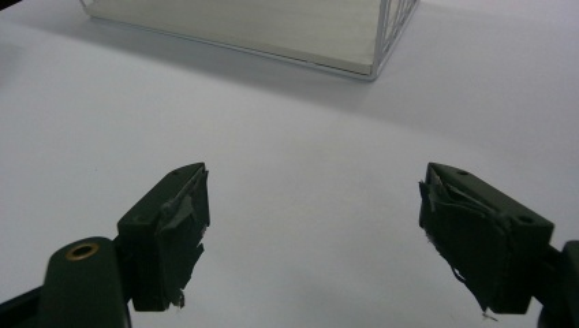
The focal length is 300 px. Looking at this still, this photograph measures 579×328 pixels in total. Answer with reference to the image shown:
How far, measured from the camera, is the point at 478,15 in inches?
12.00

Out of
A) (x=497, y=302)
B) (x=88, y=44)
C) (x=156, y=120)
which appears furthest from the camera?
(x=88, y=44)

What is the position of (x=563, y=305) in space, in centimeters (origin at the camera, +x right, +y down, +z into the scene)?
(5.6, 2.9, 6.0)

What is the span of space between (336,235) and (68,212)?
180 millimetres

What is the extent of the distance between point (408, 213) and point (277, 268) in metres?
0.084

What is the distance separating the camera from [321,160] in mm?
208

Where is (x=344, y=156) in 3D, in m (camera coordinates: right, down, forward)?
(0.039, -0.005, 0.208)

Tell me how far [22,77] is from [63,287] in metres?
0.378

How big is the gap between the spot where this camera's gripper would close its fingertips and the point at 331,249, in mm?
72

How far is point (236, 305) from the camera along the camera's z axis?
155mm

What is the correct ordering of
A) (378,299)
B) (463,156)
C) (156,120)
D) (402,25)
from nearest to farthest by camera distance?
1. (378,299)
2. (463,156)
3. (156,120)
4. (402,25)

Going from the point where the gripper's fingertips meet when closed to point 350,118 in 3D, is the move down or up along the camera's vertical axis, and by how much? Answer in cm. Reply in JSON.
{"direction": "up", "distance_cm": 4.2}

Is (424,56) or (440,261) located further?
(424,56)

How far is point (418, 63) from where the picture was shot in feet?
0.867

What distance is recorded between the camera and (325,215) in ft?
0.599

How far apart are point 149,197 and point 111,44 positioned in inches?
13.63

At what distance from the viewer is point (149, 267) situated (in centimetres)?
6.7

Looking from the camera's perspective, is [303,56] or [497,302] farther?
[303,56]

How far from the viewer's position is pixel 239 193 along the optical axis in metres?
0.198

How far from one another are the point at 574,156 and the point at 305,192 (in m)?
0.177

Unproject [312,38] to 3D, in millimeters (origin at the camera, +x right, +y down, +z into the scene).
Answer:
(22, -121, 288)

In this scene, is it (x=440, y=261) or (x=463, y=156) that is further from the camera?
(x=463, y=156)

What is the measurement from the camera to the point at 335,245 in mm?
170

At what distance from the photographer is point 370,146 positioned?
0.696 ft

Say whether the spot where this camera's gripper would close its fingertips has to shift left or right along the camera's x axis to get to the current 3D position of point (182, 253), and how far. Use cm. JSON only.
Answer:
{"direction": "left", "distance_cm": 3.6}

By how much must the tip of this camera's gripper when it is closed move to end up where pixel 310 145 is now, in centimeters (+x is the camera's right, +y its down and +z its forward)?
(0.7, -2.0, 10.5)

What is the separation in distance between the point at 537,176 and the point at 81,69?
1.359 ft
